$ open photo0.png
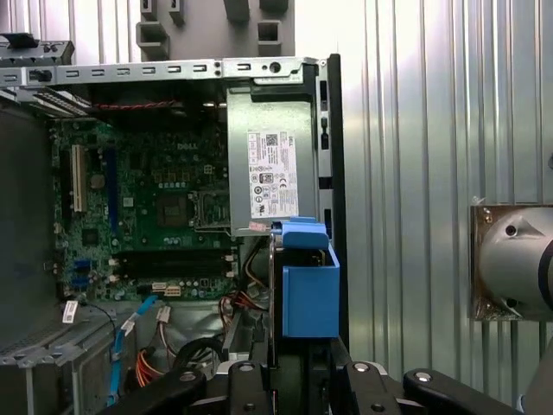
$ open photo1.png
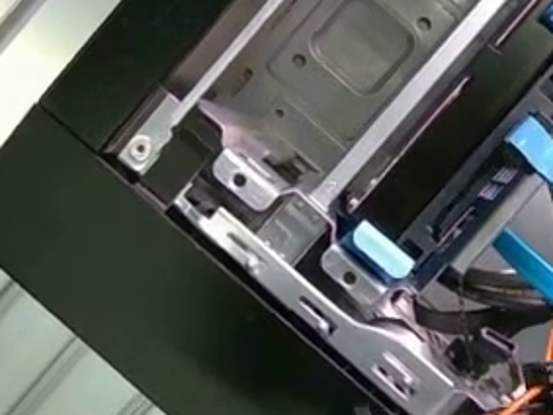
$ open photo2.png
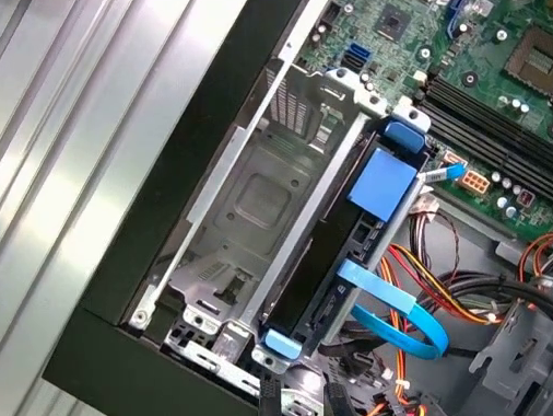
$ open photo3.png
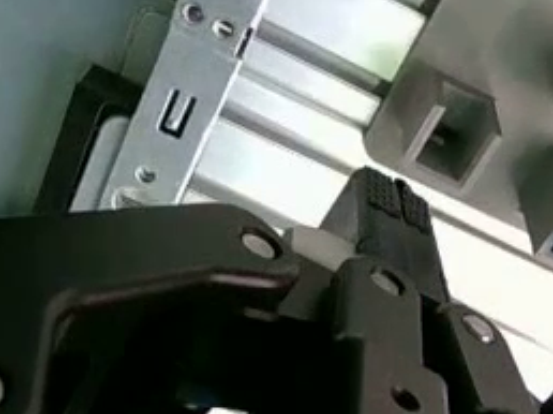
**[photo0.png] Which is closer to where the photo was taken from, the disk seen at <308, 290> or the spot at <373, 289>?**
disk seen at <308, 290>

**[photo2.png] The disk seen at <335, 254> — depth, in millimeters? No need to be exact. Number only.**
194

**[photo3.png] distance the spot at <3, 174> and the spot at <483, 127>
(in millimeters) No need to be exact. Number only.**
190

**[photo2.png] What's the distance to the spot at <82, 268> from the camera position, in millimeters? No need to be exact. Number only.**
355

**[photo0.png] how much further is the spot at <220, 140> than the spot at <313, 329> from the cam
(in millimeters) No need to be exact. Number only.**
319

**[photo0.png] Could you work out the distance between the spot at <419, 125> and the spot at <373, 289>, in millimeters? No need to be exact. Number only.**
233

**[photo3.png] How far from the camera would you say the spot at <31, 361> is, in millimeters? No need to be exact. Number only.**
78

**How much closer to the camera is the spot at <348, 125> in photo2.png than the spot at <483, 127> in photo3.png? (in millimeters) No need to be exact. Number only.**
128

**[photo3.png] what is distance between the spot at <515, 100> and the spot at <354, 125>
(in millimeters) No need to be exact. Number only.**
70

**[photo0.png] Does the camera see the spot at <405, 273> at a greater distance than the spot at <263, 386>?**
yes

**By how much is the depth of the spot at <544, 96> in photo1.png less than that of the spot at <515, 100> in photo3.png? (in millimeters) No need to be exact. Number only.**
169

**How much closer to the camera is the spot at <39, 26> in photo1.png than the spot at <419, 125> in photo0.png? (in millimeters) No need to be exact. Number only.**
108

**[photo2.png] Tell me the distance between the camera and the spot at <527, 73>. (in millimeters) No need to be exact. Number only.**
329

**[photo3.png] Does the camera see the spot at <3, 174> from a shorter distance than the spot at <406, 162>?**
yes

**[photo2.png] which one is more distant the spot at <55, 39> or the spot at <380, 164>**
spot at <55, 39>

